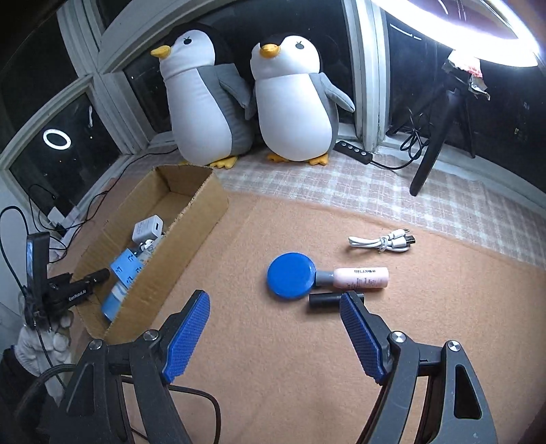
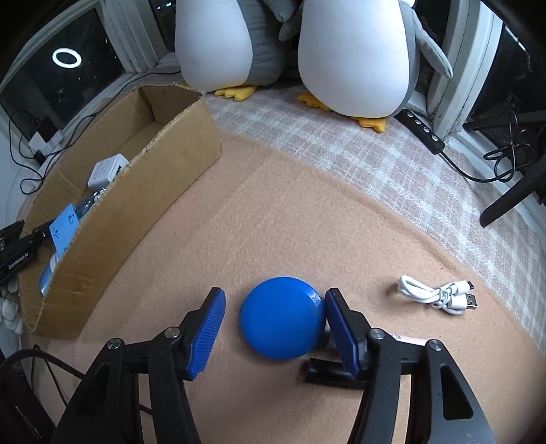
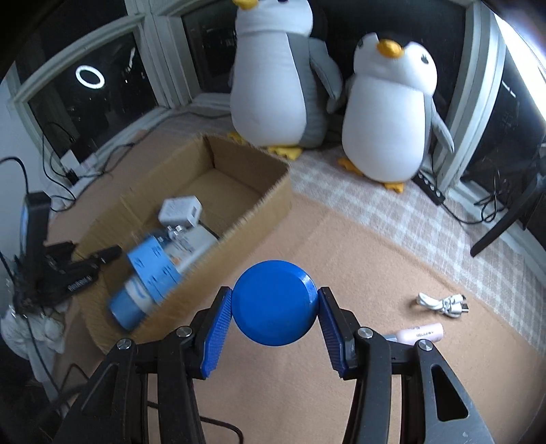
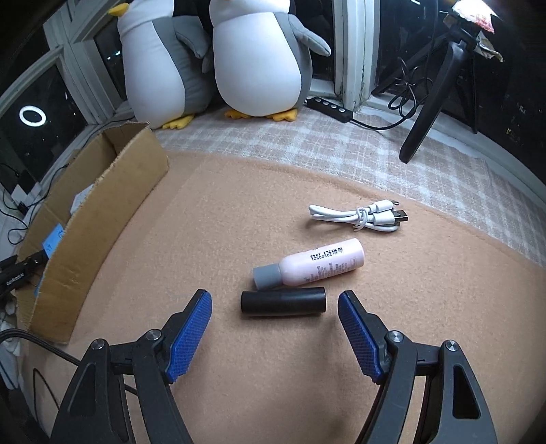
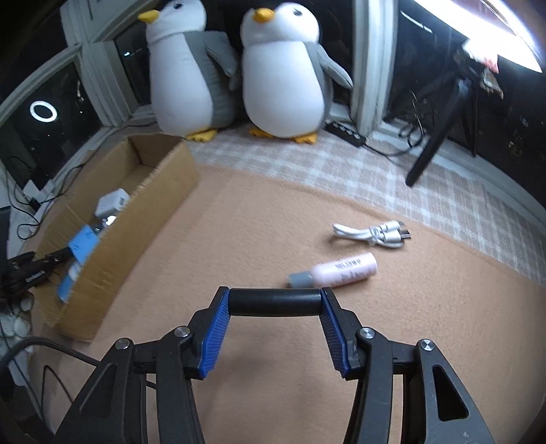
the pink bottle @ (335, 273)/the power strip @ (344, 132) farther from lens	The power strip.
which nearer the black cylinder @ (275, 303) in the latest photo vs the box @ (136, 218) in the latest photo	The black cylinder.
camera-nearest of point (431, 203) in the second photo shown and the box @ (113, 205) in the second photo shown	The box @ (113, 205) in the second photo shown.
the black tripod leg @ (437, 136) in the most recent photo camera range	168 millimetres.
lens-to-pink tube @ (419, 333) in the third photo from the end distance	147 millimetres.
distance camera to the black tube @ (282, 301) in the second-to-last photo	123 millimetres.
